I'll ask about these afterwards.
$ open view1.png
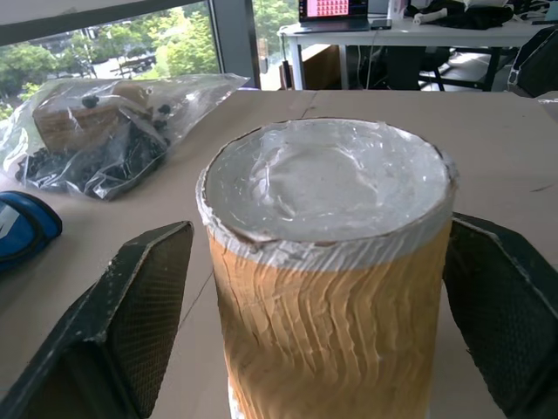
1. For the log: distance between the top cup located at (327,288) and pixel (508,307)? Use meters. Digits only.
0.035
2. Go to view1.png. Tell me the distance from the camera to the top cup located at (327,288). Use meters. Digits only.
0.060
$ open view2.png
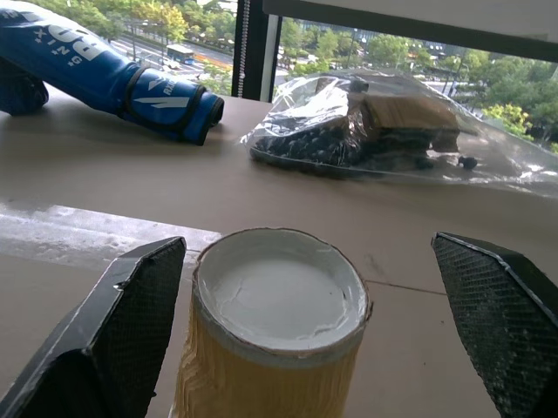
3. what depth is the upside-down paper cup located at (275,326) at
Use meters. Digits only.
0.075
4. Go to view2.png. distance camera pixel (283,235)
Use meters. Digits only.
0.101
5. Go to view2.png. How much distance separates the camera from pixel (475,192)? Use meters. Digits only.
0.328
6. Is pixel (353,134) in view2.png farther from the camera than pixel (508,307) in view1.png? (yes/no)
Yes.
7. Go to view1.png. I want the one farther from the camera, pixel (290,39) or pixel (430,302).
pixel (290,39)
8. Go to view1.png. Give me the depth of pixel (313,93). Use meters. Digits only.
0.616
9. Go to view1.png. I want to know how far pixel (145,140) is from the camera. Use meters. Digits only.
0.420
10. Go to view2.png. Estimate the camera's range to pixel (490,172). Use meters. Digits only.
0.345
